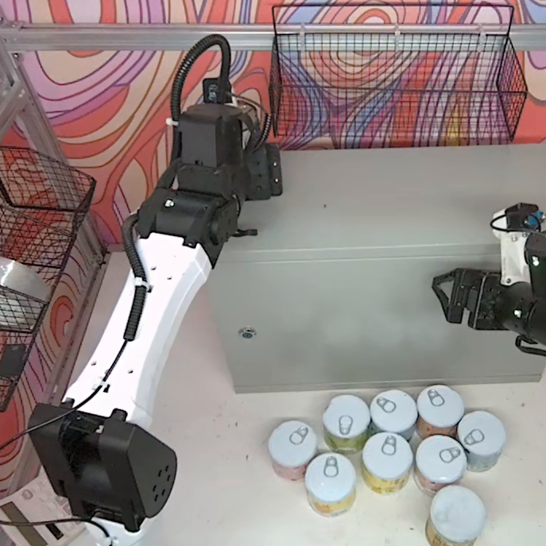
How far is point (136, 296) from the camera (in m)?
0.524
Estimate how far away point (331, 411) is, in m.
0.926
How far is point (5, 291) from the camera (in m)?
0.714
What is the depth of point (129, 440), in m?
0.464
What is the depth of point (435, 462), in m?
0.871
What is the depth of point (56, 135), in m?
1.049
